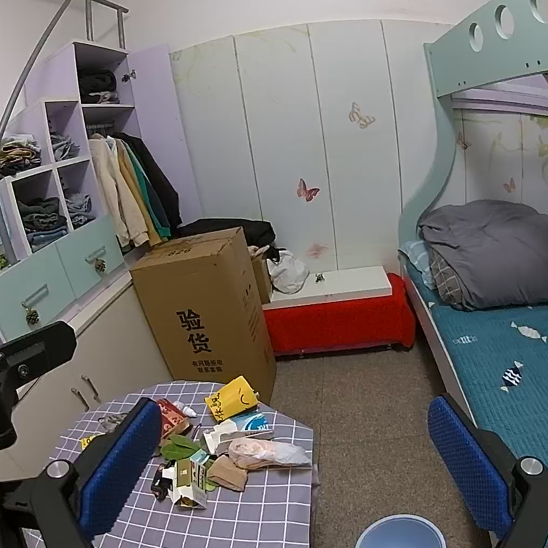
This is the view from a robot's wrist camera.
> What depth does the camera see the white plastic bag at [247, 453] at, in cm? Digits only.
47.8
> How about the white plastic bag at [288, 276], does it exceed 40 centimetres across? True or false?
false
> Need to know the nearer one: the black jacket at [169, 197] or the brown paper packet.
brown paper packet
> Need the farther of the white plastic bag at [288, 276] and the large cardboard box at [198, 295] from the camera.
white plastic bag
